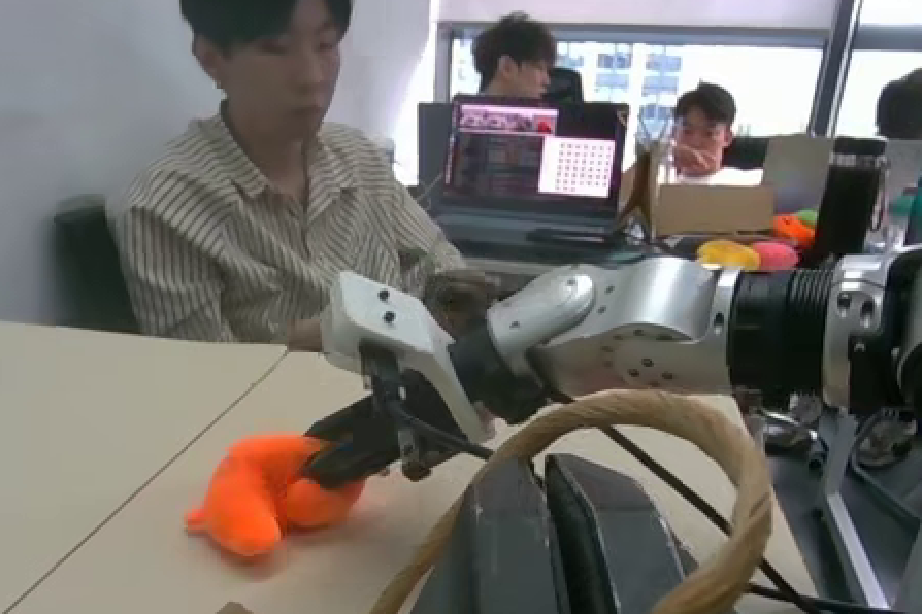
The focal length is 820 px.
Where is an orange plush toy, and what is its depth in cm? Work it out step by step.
Position in the image: (256, 499)
Edge pixels: (242, 554), (315, 439)
Apparent span = √((315 − 242)² + (554 − 439)²) = 136 px
Real span ≈ 8.0 cm
Depth = focal length × real span ÷ apparent span = 820 × 8.0 ÷ 136 = 48.2 cm
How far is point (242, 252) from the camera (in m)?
1.002
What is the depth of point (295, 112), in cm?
95.2
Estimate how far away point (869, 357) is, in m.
0.335
